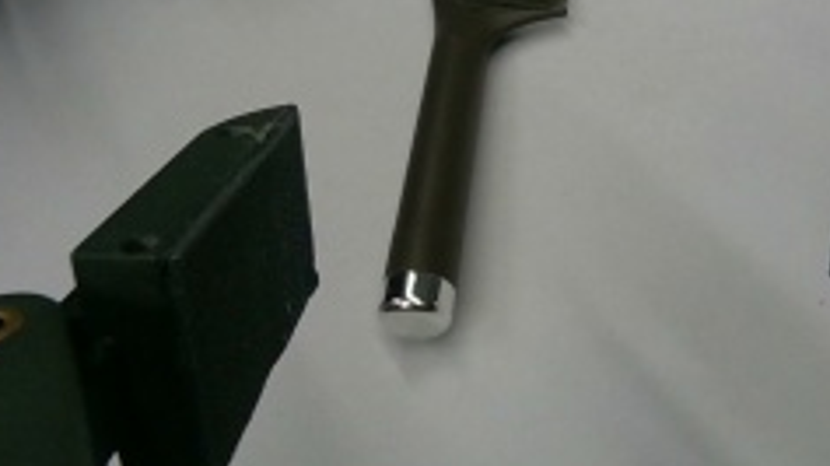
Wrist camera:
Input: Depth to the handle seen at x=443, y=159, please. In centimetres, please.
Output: 21.2 centimetres
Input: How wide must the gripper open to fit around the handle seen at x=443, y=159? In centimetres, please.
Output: 1.7 centimetres
